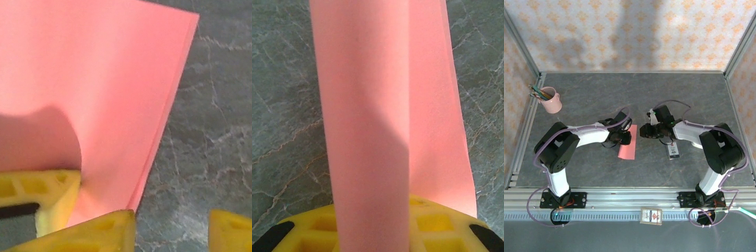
Which way is the paper located at (74, 57) from the fingertips, left or right, and how far? Answer in centimetres. Round it. Left by 4 cm
How far in the gripper's pointing direction does the paper located at (74, 57) lie beyond the fingertips? Answer in centimetres. Round it. 5 cm
As viewed from the wrist camera, by how much is the paper located at (74, 57) above or below the gripper's line? Answer in centimetres. Round it. Up by 4 cm
